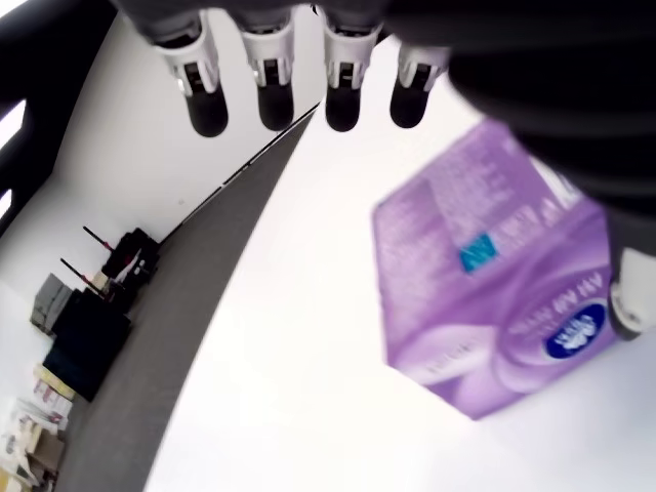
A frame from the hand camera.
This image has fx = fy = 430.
Tell me the distance from the camera to the surface at [625, 362]. Tell me briefly.
Answer:
134 mm, roughly.
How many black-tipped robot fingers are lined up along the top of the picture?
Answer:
Four fingers
Give the depth of the tissue pack at pixel [492, 276] relative to the camera. Answer in a sentence.
Answer:
It's 128 mm away.
Which is closer to the camera if you compare the surface at [440, 441] and the surface at [301, 326]? Answer in a sentence.
Answer:
The surface at [440, 441] is in front.
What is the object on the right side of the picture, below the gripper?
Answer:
It is a purple pack with a dark blue oval logo, which looks like a pack of tissues.
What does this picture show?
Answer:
A robot hand with black fingertips is above a purple pack on a white surface, with a grey floor and assorted items in the background.
